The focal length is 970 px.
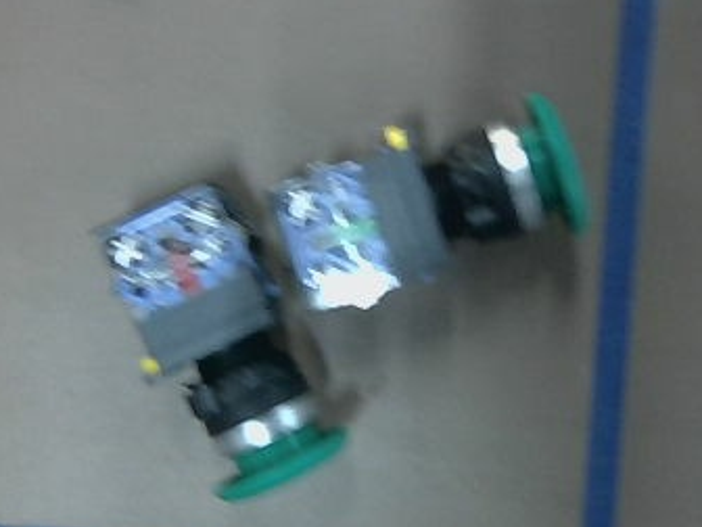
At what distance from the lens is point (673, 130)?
27.2 centimetres

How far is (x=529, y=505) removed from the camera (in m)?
0.278

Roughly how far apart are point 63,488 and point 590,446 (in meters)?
0.152

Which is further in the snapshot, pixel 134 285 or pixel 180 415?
pixel 180 415

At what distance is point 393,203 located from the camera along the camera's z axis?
246 millimetres

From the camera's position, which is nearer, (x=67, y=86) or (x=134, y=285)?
(x=134, y=285)

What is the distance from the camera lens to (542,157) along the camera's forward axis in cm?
24.4

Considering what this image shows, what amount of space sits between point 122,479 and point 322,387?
6.3 cm

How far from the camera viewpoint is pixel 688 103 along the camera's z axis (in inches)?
10.67

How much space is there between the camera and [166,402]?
282 millimetres

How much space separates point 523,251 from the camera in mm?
276

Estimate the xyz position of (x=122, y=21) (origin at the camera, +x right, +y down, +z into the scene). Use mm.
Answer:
(-63, -67, 277)

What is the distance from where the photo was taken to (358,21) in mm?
274

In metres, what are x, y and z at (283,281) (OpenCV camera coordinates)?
(-0.019, 0.005, 0.280)

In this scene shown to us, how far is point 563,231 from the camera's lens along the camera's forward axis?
0.275m

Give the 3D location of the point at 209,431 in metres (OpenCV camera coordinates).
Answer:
(-0.036, 0.044, 0.254)

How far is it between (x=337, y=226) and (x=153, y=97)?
2.73 inches

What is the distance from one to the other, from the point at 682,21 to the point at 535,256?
0.257ft

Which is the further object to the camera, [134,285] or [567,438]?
[567,438]

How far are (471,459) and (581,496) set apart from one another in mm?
34

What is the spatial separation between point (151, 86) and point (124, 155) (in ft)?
0.068
